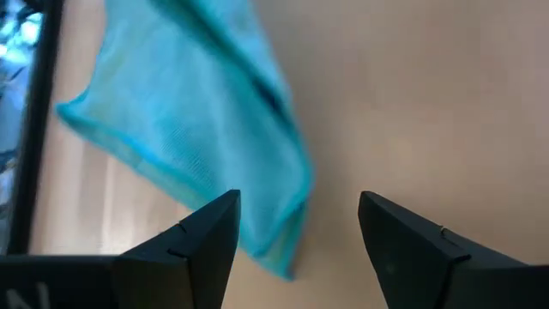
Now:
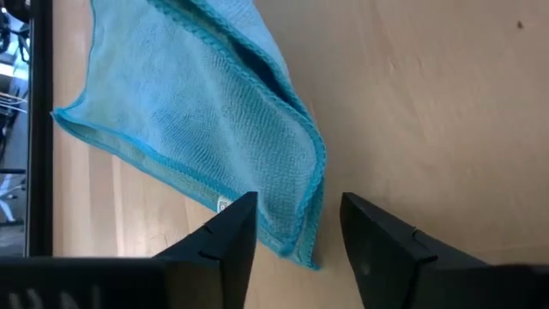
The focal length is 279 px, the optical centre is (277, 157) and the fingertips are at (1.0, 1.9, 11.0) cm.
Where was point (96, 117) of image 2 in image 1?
[98, 115]
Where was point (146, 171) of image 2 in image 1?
[141, 173]
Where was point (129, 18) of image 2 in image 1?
[143, 29]
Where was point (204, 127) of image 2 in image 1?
[203, 141]
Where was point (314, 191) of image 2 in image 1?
[298, 207]
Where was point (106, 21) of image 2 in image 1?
[119, 28]
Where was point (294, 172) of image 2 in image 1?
[281, 189]
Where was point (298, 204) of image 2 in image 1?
[282, 220]
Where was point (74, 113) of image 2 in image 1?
[75, 110]
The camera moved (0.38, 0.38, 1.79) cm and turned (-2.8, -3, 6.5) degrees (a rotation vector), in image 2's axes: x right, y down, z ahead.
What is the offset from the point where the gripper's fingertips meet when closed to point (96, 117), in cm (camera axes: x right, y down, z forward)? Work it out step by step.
Same point in image 1: (98, 115)
Lens distortion: small
Without the rotation = (98, 115) rotated by (2.8, 3, -6.5) degrees = (113, 122)
Disparity in x = 113 - 96 = 17 px
Pixels from centre = 113 - 277 = -164 px
Depth = (focal length * move right - pixels from centre * move ahead) / disparity = (279 * 0.38 - (-164) * 1.79) / 17 = (106.02 - (-293.56)) / 17 = 399.58 / 17 = 23.5 cm
Right of the camera ≈ -15.4 cm
Down from the camera ≈ -3.4 cm
Offset = (right, down, depth) - fingertips = (-15.4, -3.4, 23.5) - (1.0, 1.9, 11.0) = (-16.4, -5.3, 12.5) cm
Between the fingers? no
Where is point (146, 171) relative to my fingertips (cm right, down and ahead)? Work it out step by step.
Same point in image 1: (141, 173)
Lens distortion: small
Without the rotation = (141, 173) rotated by (2.8, 3, -6.5) degrees = (161, 173)
Disparity in x = 161 - 146 = 15 px
Pixels from centre = 161 - 277 = -116 px
Depth = (focal length * move right - pixels from centre * move ahead) / disparity = (279 * 0.38 - (-116) * 1.79) / 15 = (106.02 - (-207.64)) / 15 = 313.66 / 15 = 20.9 cm
Right of the camera = (x - centre x) * depth / focal length = (146 - 277) * 20.9 / 279 = -9.8 cm
Down from the camera = (y - centre y) * depth / focal length = (171 - 157) * 20.9 / 279 = 1.0 cm
Offset = (right, down, depth) - fingertips = (-9.8, 1.0, 20.9) - (1.0, 1.9, 11.0) = (-10.8, -0.9, 9.9) cm
Between the fingers? no
